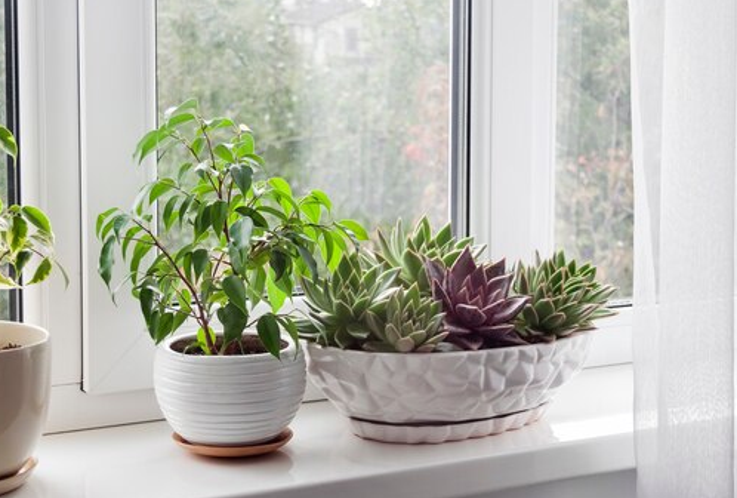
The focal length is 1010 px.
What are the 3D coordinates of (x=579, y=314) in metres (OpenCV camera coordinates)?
(0.25, 0.08, 1.20)

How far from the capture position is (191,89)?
4.07ft

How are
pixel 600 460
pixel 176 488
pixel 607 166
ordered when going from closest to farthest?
pixel 176 488
pixel 600 460
pixel 607 166

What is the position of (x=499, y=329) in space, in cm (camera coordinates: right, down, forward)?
(15, 9, 114)

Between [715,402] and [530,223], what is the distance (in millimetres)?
479

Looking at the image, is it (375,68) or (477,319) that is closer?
(477,319)

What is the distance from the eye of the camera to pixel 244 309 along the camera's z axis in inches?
40.4

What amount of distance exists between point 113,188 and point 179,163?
10 centimetres

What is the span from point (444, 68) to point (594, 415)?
1.72 feet

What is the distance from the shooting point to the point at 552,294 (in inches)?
47.7

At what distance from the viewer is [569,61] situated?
151 cm

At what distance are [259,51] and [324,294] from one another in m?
0.35

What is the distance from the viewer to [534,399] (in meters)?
1.19

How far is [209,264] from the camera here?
1.06 metres

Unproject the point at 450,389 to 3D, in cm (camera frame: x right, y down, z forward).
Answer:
(9, 15, 111)

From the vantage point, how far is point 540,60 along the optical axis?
1.48 metres

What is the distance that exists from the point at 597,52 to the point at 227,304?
0.78 meters

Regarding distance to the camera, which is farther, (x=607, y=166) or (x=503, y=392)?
(x=607, y=166)

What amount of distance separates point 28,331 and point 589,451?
65 cm

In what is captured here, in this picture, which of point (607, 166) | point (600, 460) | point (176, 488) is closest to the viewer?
point (176, 488)

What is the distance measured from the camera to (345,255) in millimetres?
1150

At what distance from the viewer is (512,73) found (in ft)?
4.76
